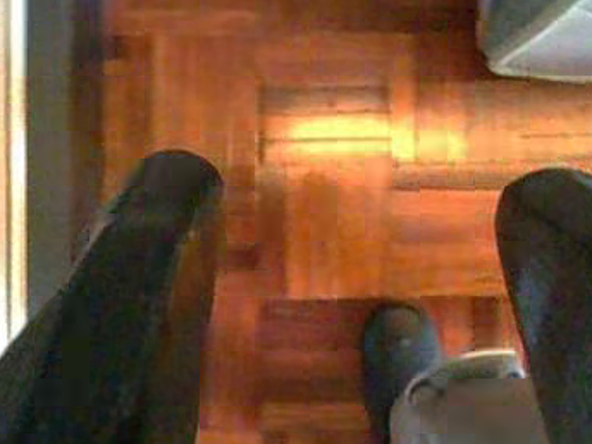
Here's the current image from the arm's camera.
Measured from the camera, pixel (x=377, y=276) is 0.672 m away.
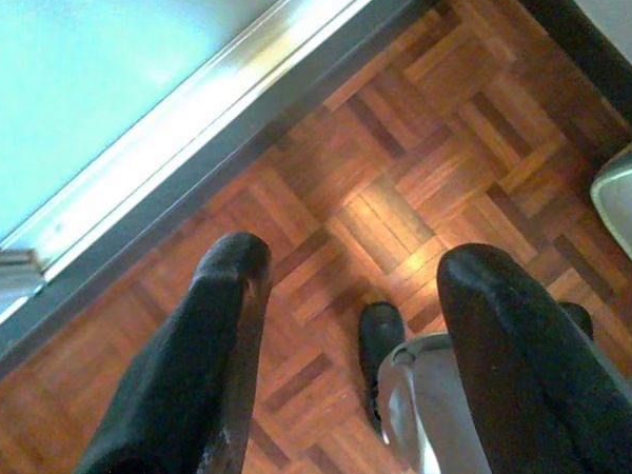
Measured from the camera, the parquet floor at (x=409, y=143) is 0.669 m away.
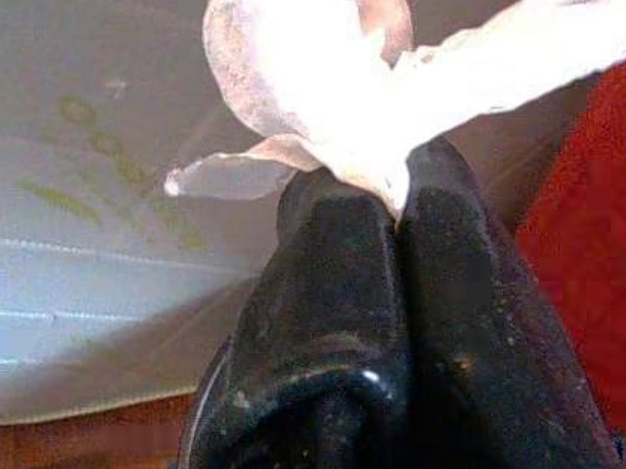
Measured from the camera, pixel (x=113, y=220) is 0.386 m away.
